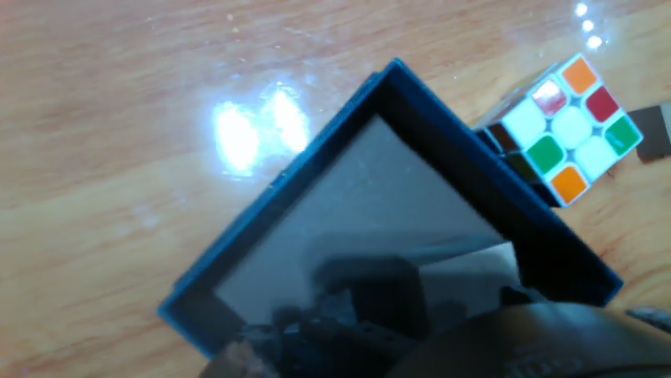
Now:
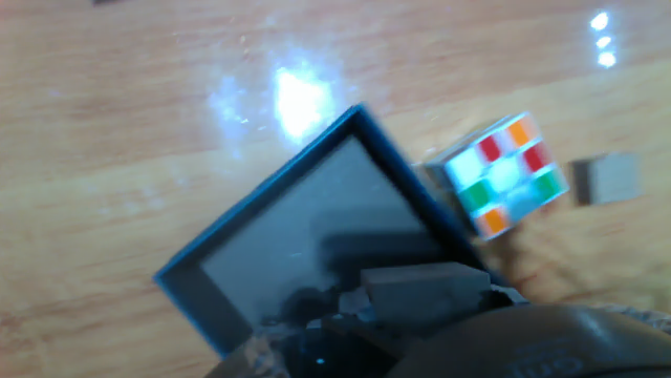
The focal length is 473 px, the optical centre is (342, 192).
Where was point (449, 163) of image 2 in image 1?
[505, 119]
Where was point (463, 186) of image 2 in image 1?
[526, 146]
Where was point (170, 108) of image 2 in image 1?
[153, 105]
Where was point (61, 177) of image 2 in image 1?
[31, 203]
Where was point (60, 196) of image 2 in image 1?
[31, 226]
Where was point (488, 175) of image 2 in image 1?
[552, 129]
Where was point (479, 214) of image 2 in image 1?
[550, 177]
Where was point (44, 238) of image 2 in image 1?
[17, 279]
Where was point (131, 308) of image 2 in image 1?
[130, 351]
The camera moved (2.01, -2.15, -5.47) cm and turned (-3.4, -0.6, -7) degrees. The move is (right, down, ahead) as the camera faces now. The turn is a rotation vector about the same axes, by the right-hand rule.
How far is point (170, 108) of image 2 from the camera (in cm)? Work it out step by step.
Match in image 1: (153, 105)
Lens distortion: small
Corrected for the turn = (153, 105) rotated by (3.4, 0.6, 7) degrees = (170, 54)
Shift in y = 54 − 108 = -54 px
Pixels from centre = 54 − 192 = -138 px
Depth = (focal length × move down − pixels from centre × move ahead) ÷ shift = (473 × (-2.15) − (-138) × (-5.47)) ÷ (-54) = (-1016.95 − 754.86) ÷ (-54) = -1771.81 ÷ (-54) = 32.8 cm
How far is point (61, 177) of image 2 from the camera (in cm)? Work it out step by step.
Match in image 1: (31, 203)
Lens distortion: small
Corrected for the turn = (31, 203) rotated by (3.4, 0.6, 7) degrees = (40, 137)
Shift in y = 137 − 177 = -40 px
Pixels from centre = 137 − 192 = -55 px
Depth = (focal length × move down − pixels from centre × move ahead) ÷ shift = (473 × (-2.15) − (-55) × (-5.47)) ÷ (-40) = (-1016.95 − 300.85) ÷ (-40) = -1317.8 ÷ (-40) = 32.9 cm
